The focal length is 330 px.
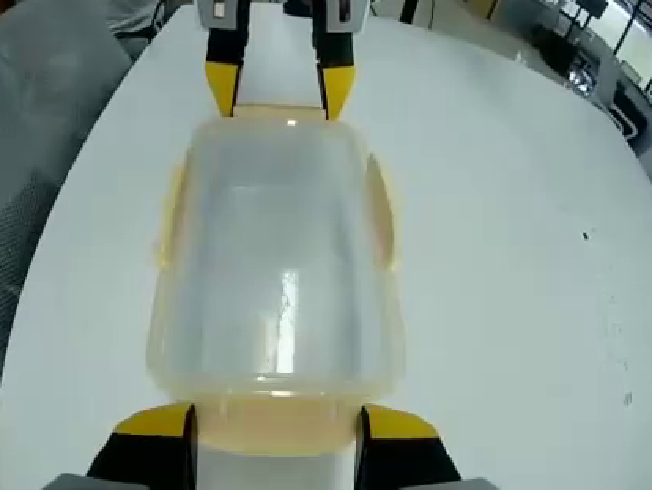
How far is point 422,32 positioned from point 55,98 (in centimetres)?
63.8

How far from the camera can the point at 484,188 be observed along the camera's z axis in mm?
326

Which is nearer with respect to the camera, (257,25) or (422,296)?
(422,296)

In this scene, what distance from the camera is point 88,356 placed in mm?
171

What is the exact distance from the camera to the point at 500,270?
0.902 ft

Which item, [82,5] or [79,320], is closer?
[79,320]

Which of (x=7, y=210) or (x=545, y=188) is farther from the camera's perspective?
(x=545, y=188)

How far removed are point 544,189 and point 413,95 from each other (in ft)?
0.69

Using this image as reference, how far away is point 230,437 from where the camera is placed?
10.3 centimetres

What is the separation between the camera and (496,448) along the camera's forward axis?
0.635 ft

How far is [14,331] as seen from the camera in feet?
0.52

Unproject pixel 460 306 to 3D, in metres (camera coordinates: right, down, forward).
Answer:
(0.109, 0.048, 0.248)

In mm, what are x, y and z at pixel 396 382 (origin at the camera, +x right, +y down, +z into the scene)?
(49, 90, 205)

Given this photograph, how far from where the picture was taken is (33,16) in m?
0.18

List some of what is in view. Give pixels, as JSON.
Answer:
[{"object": "container", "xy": [277, 268]}]

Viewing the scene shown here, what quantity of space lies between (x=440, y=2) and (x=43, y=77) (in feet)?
15.03

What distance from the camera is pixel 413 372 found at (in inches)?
8.43

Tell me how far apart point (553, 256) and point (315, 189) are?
0.27 m
